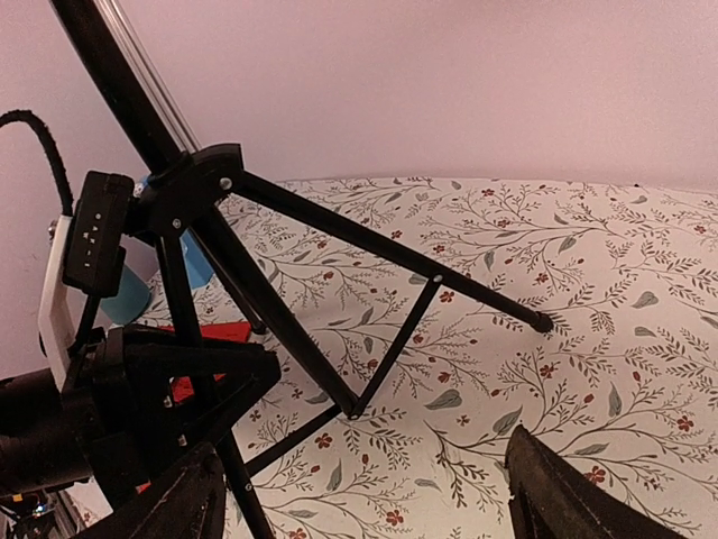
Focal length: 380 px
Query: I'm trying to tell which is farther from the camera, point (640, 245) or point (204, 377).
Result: point (640, 245)
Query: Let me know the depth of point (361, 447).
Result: 0.322 meters
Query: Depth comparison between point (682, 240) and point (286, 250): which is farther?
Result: point (286, 250)
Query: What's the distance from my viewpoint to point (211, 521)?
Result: 0.081 meters
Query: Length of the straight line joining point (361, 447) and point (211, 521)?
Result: 0.262 meters
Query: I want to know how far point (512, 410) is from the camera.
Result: 0.295 meters
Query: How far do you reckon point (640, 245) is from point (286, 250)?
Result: 0.498 meters
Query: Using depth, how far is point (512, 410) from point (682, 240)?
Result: 0.286 meters
